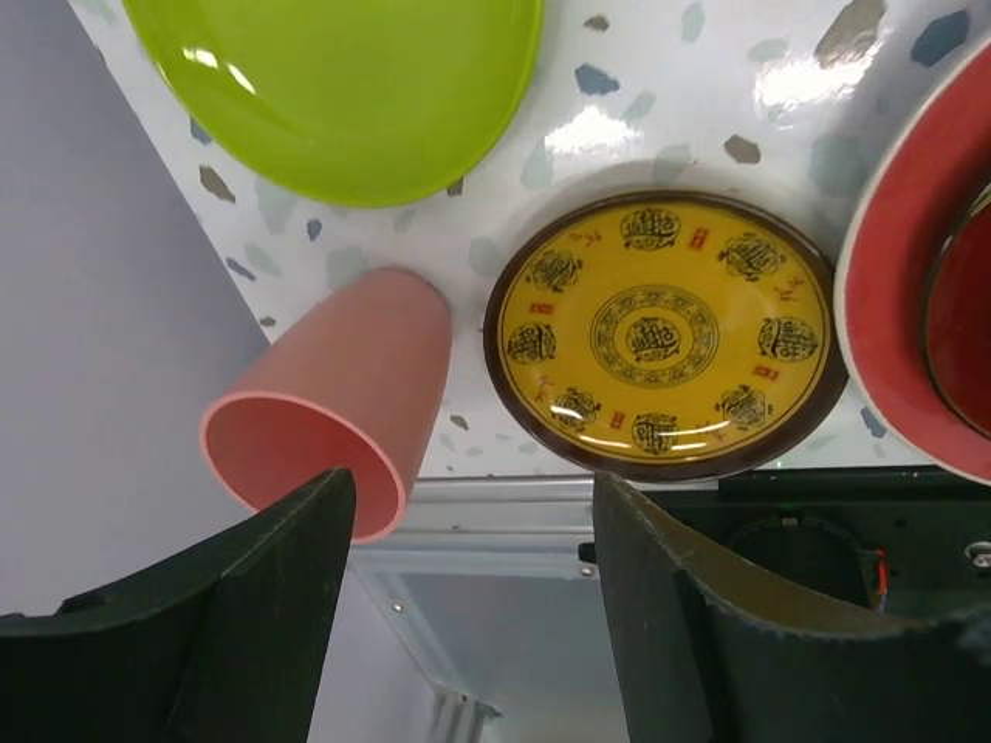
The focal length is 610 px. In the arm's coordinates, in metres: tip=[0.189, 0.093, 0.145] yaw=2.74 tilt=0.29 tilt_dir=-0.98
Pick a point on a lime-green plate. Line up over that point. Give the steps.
Lime-green plate: pixel (356, 101)
Where the gripper would land: (558, 249)
Error right in the picture ≈ -0.079 m
Error up in the picture ≈ 0.050 m
Picture right, in the arm's axes = (cos(yaw), sin(yaw)) = (cos(2.74), sin(2.74)) = (-0.920, 0.391)
Picture up, in the arm's axes = (-sin(yaw), cos(yaw)) = (-0.391, -0.920)
Move = error right * picture right + error up * picture up = -0.079 * (-0.920, 0.391) + 0.050 * (-0.391, -0.920) = (0.053, -0.077) m
Target = tip + move = (0.189, 0.093) + (0.053, -0.077) = (0.242, 0.016) m
Distance to move = sqrt(0.053^2 + (-0.077)^2) = 0.093 m
Lined up before the move (within 0.02 m)? 0.093 >= 0.02, so no
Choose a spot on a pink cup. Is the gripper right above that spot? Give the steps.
Pink cup: pixel (346, 390)
Where the gripper would land: (558, 249)
Error right in the picture ≈ -0.057 m
Error up in the picture ≈ -0.020 m
Picture right, in the arm's axes = (cos(yaw), sin(yaw)) = (cos(2.74), sin(2.74)) = (-0.920, 0.391)
Picture up, in the arm's axes = (-sin(yaw), cos(yaw)) = (-0.391, -0.920)
Move = error right * picture right + error up * picture up = -0.057 * (-0.920, 0.391) + (-0.020) * (-0.391, -0.920) = (0.060, -0.004) m
Target = tip + move = (0.189, 0.093) + (0.060, -0.004) = (0.249, 0.089) m
Distance to move = sqrt(0.060^2 + (-0.004)^2) = 0.060 m
Lined up (within 0.02 m)? 0.060 >= 0.02, so no
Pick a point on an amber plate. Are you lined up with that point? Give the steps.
Amber plate: pixel (661, 336)
Where the gripper would land: (558, 249)
Error right in the picture ≈ 0.048 m
Error up in the picture ≈ -0.041 m
Picture right, in the arm's axes = (cos(yaw), sin(yaw)) = (cos(2.74), sin(2.74)) = (-0.920, 0.391)
Picture up, in the arm's axes = (-sin(yaw), cos(yaw)) = (-0.391, -0.920)
Move = error right * picture right + error up * picture up = 0.048 * (-0.920, 0.391) + (-0.041) * (-0.391, -0.920) = (-0.028, 0.056) m
Target = tip + move = (0.189, 0.093) + (-0.028, 0.056) = (0.161, 0.149) m
Distance to move = sqrt((-0.028)^2 + 0.056^2) = 0.063 m
Lined up (within 0.02 m)? 0.063 >= 0.02, so no
